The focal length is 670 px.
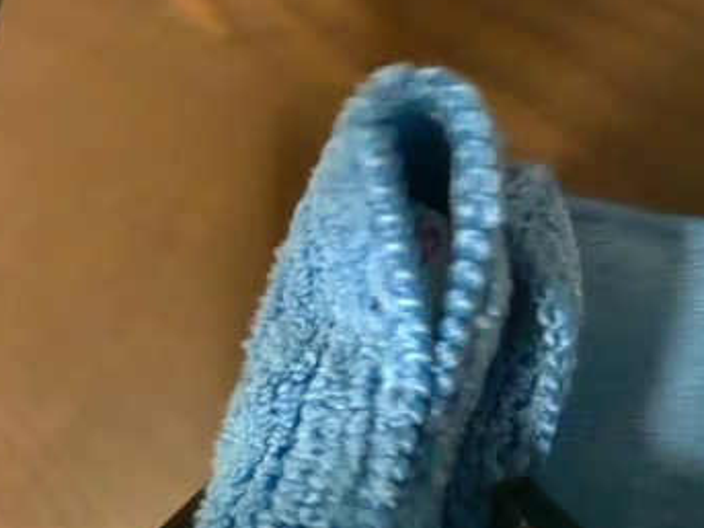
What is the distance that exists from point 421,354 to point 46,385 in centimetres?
15.6

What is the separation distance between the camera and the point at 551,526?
0.242ft

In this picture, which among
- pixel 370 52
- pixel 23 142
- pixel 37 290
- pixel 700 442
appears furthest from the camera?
pixel 23 142

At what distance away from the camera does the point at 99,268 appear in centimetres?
20.7

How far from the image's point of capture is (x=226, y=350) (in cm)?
18.0

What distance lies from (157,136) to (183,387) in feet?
0.273

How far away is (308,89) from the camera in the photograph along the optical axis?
197 millimetres

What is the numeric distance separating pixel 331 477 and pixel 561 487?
0.226 feet

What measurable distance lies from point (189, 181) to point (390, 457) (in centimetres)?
14.3

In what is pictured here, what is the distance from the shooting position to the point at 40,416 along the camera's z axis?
0.648 ft

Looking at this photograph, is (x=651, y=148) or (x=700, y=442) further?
(x=651, y=148)

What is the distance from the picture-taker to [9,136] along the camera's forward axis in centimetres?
24.3

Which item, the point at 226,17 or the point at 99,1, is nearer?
the point at 226,17

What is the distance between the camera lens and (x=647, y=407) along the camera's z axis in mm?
130

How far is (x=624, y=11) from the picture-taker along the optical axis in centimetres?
16.7

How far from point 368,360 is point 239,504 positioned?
24 millimetres

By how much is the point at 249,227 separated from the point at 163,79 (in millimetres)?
68

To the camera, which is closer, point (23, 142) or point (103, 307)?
point (103, 307)

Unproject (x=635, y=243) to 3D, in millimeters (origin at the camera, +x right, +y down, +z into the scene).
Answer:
(61, -4, 143)

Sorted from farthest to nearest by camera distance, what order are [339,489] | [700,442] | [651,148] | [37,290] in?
[37,290] → [651,148] → [700,442] → [339,489]

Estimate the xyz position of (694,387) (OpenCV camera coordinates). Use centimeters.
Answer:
(6.7, 2.4, 12.9)

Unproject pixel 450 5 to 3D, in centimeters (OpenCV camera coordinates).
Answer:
(2.8, -7.2, 18.8)

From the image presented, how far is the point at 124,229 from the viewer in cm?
20.8
